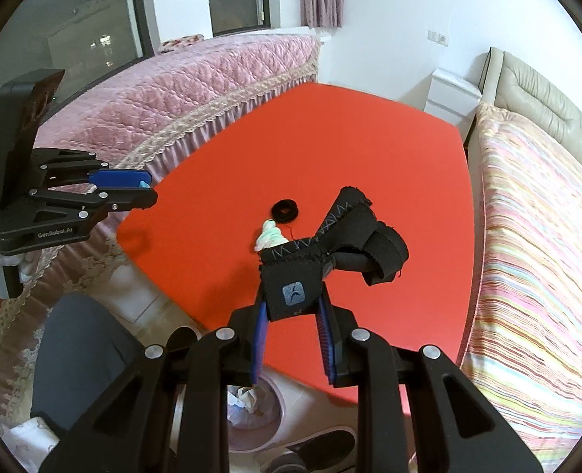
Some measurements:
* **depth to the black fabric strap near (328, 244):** 0.115 metres
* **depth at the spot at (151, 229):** 0.320 metres
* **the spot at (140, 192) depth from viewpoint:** 0.157 metres
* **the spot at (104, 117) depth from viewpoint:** 0.270 metres
